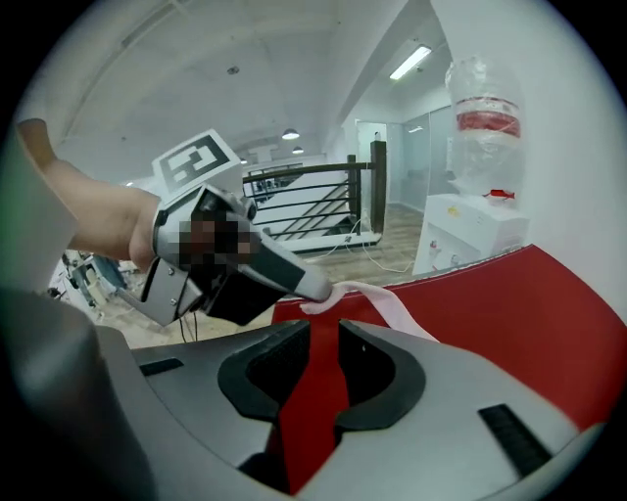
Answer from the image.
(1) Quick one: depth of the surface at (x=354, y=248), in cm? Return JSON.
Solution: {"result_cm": 189.2}
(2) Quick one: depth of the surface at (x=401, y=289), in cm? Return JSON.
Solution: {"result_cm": 19.7}
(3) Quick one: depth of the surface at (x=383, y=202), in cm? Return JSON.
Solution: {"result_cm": 170.1}
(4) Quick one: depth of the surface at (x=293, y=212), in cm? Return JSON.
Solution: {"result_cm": 216.7}
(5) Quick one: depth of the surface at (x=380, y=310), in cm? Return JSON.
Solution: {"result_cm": 16.9}
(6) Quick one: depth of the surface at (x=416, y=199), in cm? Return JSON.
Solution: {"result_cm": 313.0}
